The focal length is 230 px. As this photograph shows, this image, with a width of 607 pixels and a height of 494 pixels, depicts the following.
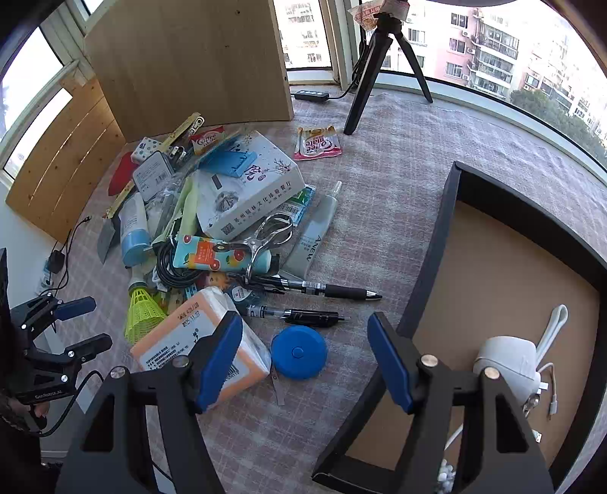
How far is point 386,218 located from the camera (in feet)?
0.778

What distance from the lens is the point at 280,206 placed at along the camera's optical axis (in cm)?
26.0

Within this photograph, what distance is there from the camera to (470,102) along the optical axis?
277mm

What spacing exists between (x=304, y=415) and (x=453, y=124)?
438 mm

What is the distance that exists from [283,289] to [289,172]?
11.7 cm

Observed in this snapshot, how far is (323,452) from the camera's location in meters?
0.153

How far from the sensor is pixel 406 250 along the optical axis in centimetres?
21.9

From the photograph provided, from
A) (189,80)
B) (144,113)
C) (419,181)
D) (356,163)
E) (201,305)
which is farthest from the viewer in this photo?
(144,113)

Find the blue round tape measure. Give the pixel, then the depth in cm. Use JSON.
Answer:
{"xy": [299, 352], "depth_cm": 19.0}

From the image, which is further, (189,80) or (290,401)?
(189,80)

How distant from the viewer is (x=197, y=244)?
0.227m

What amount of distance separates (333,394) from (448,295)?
0.141m

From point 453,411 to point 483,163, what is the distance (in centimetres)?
31.1

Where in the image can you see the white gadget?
(508, 359)

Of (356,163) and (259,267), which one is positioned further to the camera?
(356,163)

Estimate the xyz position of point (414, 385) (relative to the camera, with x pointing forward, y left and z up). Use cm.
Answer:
(6.4, -3.8, -4.5)

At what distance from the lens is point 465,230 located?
0.210 meters

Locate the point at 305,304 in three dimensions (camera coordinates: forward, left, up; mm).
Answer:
(219, -1, -49)

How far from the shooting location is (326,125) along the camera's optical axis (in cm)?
31.4
